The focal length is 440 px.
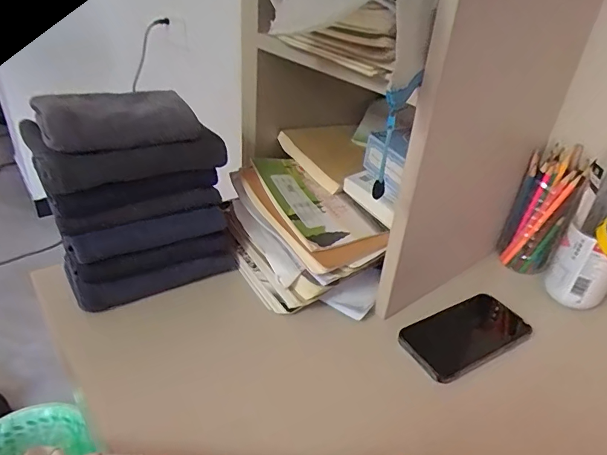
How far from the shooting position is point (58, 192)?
0.42 metres

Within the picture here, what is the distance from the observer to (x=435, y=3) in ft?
1.12

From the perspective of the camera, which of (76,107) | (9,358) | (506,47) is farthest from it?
(9,358)

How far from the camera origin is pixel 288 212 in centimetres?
51.2

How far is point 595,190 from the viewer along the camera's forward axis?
502 mm

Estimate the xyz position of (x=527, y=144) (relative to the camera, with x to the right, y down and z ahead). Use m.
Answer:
(0.294, -0.109, 0.582)

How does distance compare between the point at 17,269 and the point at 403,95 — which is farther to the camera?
the point at 17,269

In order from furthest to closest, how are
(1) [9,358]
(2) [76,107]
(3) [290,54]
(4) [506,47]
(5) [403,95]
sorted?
(1) [9,358] > (3) [290,54] > (4) [506,47] > (2) [76,107] > (5) [403,95]

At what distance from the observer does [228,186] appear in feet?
1.90

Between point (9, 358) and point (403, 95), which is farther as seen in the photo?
point (9, 358)

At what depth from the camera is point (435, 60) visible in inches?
14.17

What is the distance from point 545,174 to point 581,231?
0.08 metres

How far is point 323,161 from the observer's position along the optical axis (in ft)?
2.19

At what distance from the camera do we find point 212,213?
521 mm

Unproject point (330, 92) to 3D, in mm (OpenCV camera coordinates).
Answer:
(36, -186, 607)

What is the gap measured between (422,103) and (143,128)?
0.27 metres

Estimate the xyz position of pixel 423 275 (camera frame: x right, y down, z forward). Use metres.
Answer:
(0.175, 0.070, 0.648)

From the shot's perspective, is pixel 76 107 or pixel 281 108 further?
pixel 281 108

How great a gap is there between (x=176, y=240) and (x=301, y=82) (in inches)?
9.80

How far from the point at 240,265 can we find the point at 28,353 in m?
1.23

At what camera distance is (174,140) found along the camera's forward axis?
0.47 m

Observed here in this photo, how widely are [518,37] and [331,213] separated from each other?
0.28 m

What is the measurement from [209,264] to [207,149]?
0.14 meters
